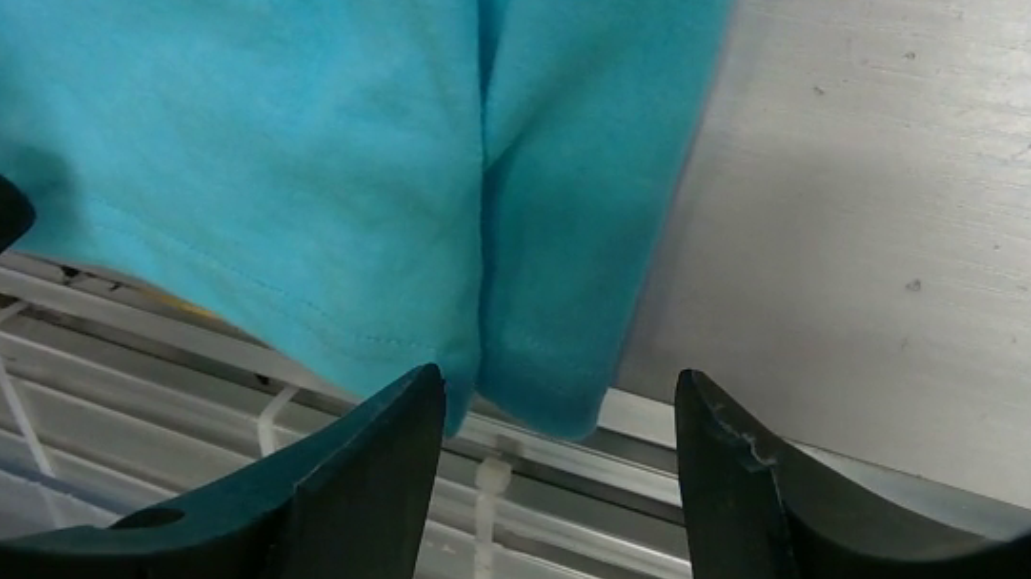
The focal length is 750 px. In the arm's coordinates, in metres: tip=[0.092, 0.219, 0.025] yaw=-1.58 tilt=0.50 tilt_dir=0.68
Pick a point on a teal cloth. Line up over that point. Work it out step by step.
Teal cloth: pixel (363, 94)
Going straight down, the gripper lands at: (561, 384)
Gap right in the picture ≈ -0.036 m
Gap up in the picture ≈ 0.057 m
Picture right, in the arm's axes = (cos(yaw), sin(yaw)) = (cos(-1.58), sin(-1.58)) = (-0.009, -1.000)
Picture up, in the arm's axes = (-sin(yaw), cos(yaw)) = (1.000, -0.009)
Move = gap right × picture right + gap up × picture up = -0.036 × (-0.009, -1.000) + 0.057 × (1.000, -0.009) = (0.057, 0.035) m
Goal = tip + move = (0.092, 0.219) + (0.057, 0.035) = (0.149, 0.254) m
Distance to move = √(0.057² + 0.035²) = 0.067 m
Lined up before moving (within 0.02 m)? 0.067 ≥ 0.02, so no
